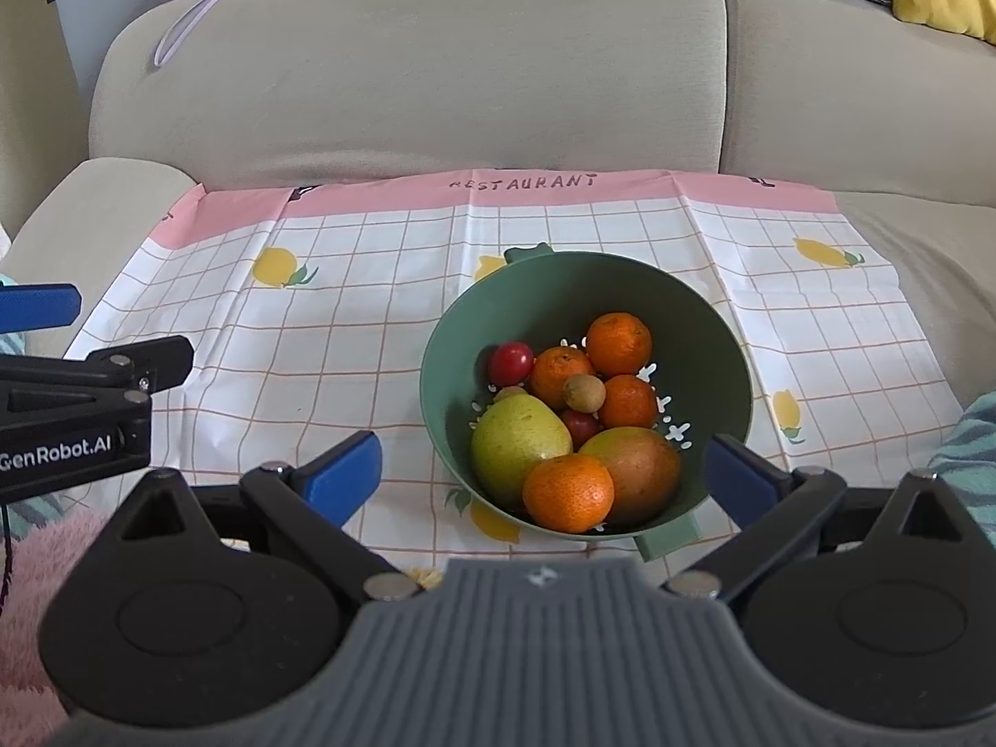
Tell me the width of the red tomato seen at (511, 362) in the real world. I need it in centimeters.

The real width of the red tomato seen at (511, 362) is roughly 3.2 centimeters.

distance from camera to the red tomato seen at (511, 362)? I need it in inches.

The camera sees the red tomato seen at (511, 362) at a depth of 14.0 inches.

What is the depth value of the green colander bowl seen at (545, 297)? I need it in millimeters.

The range from the camera to the green colander bowl seen at (545, 297) is 370 millimeters.

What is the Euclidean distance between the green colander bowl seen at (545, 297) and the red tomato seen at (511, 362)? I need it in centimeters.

The Euclidean distance from the green colander bowl seen at (545, 297) to the red tomato seen at (511, 362) measures 5.3 centimeters.

